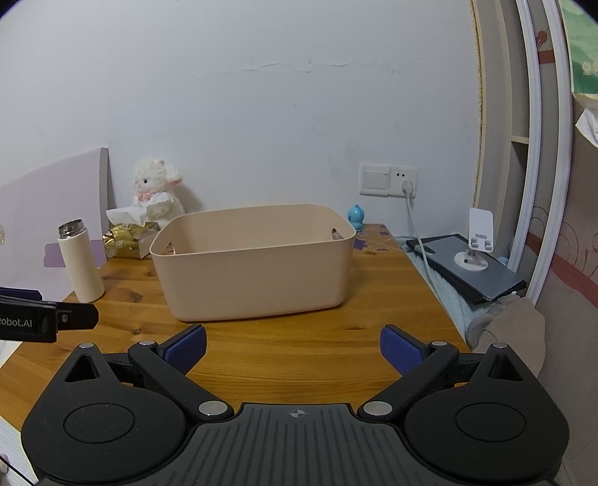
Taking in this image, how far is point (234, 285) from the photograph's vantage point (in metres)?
0.339

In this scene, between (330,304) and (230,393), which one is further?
(330,304)

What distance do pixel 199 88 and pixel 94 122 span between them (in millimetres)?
380

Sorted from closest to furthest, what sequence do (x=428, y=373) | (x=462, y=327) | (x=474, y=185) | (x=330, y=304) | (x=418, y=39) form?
(x=428, y=373) → (x=330, y=304) → (x=462, y=327) → (x=418, y=39) → (x=474, y=185)

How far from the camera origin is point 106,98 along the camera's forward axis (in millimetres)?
593

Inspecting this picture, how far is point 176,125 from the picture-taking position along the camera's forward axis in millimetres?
651

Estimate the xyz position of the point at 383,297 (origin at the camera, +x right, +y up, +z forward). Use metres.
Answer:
(0.139, -0.056, 0.430)

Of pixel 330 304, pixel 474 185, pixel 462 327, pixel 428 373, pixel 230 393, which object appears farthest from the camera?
pixel 474 185

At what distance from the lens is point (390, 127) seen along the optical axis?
0.649 meters

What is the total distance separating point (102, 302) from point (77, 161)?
561 mm

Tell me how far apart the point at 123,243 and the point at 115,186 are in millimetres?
298

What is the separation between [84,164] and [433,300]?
3.204 ft

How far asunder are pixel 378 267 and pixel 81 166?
0.889 metres

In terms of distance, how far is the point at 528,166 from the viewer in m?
0.493

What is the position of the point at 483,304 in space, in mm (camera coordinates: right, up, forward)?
(417, -94, 518)

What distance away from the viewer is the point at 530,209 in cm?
51.7

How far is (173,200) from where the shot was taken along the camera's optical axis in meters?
0.680

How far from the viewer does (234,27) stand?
1.723 feet

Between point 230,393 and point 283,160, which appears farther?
point 283,160

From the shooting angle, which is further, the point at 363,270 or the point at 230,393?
the point at 363,270

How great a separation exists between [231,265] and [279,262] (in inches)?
2.26

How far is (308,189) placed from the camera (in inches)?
28.87

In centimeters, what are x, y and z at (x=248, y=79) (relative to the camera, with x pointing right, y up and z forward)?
(-12.3, 46.9, 60.0)
